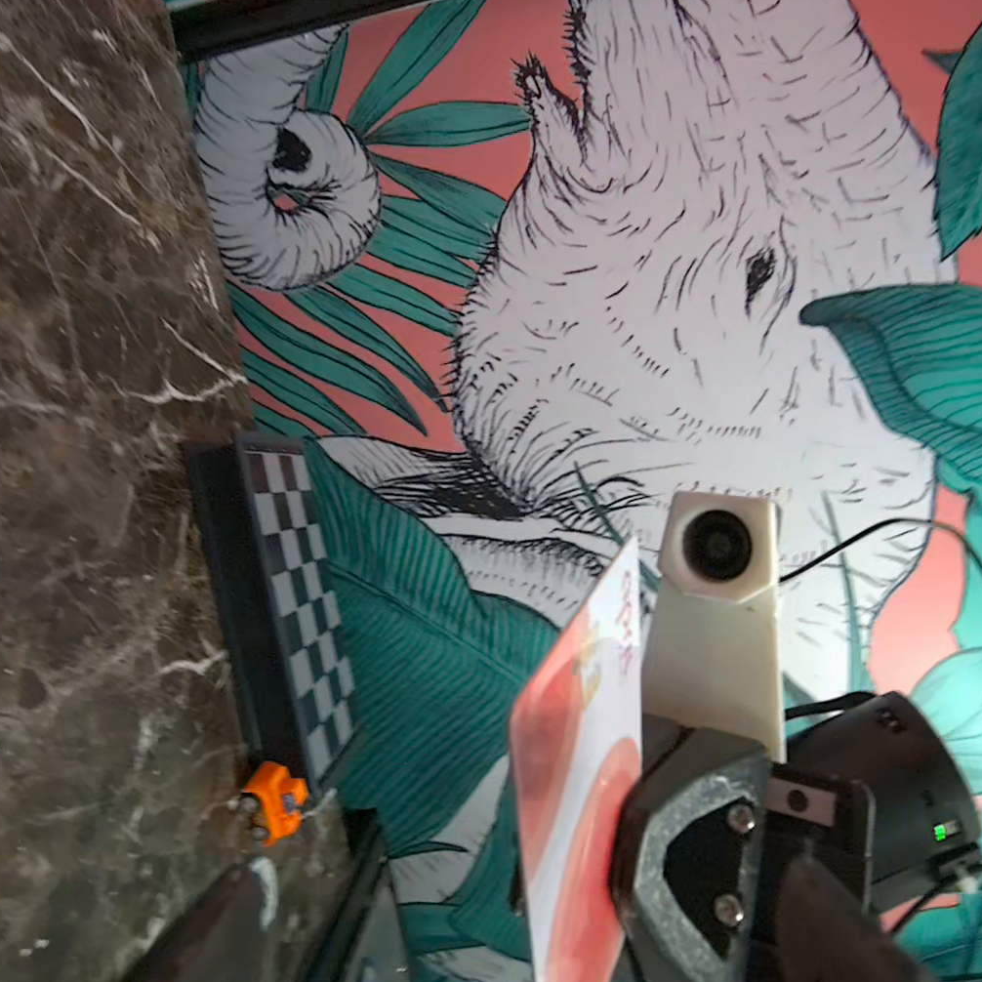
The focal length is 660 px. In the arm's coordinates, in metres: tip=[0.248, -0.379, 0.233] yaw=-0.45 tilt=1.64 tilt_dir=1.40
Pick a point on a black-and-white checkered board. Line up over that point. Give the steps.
Black-and-white checkered board: pixel (295, 607)
Going straight down, the gripper lands at: (507, 903)
Gap right in the picture: about 0.036 m, after correcting for the viewing angle (in raw pixels, the point is left of the landing spot)
Gap up in the picture: about 0.385 m
Picture right, in the arm's axes = (cos(yaw), sin(yaw)) = (cos(-0.45), sin(-0.45)) = (0.900, -0.435)
Picture up, in the arm's axes = (-sin(yaw), cos(yaw)) = (0.435, 0.900)
Move = gap right * picture right + gap up * picture up = 0.036 * (0.900, -0.435) + 0.385 * (0.435, 0.900) = (0.200, 0.331) m
Goal = tip + move = (0.248, -0.379) + (0.200, 0.331) = (0.448, -0.048) m
Length of the move = sqrt(0.200^2 + 0.331^2) = 0.387 m
Lined up before the move (within 0.02 m)? 0.387 >= 0.02, so no
